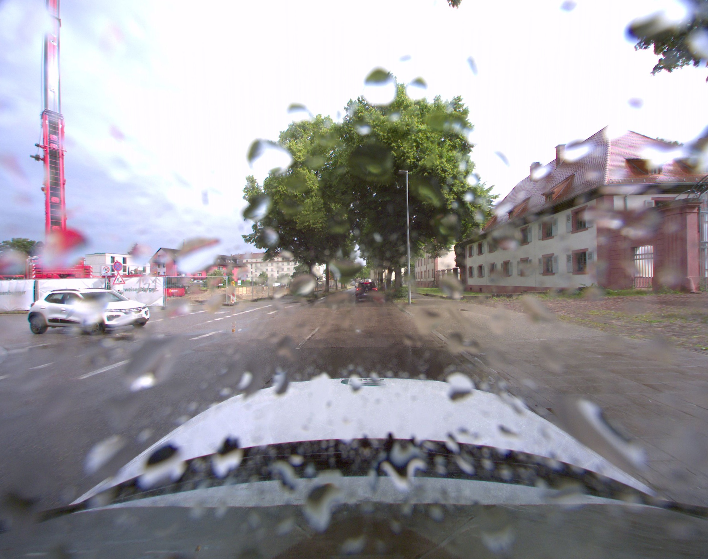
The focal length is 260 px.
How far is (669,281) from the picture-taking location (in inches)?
521

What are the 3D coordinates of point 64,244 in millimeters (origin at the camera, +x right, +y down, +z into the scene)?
(-25490, -2869, 22894)

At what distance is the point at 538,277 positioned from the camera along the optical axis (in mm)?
23162

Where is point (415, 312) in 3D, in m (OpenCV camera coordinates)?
(2.51, 1.53, 11.80)

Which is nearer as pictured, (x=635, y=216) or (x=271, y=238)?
(x=635, y=216)

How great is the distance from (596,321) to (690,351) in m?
2.98

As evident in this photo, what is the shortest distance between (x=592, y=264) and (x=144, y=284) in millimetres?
28701

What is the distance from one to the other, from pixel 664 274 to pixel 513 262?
1351 centimetres

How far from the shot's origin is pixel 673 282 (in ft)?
42.8

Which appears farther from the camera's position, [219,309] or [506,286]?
[506,286]

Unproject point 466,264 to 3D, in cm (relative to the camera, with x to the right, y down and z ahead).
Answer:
(1607, -195, 3943)

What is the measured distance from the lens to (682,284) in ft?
41.6

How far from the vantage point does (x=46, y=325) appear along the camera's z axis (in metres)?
9.07

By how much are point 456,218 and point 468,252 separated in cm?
2055

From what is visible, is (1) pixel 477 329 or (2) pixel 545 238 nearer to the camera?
(1) pixel 477 329

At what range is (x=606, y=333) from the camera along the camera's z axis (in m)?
6.34

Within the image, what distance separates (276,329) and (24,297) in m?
18.0

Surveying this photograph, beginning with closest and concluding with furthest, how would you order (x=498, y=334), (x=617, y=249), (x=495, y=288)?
1. (x=498, y=334)
2. (x=617, y=249)
3. (x=495, y=288)

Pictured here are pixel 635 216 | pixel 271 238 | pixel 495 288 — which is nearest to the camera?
pixel 635 216

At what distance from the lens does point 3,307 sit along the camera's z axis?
15.4 m

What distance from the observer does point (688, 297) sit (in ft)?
35.9

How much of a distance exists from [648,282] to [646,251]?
1.93m

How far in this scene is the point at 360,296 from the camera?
1972 cm
